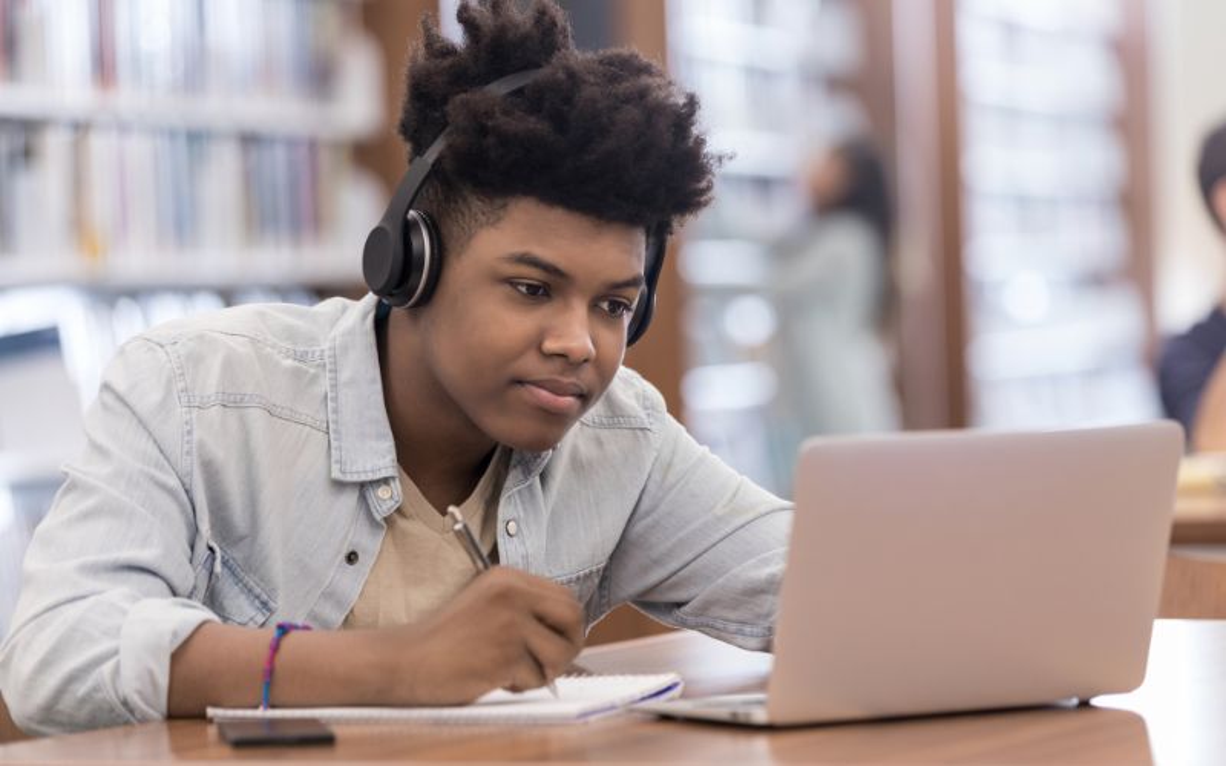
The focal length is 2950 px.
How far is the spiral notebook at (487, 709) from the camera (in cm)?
195.7
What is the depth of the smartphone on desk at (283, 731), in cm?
188.2
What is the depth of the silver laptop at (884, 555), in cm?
194.0
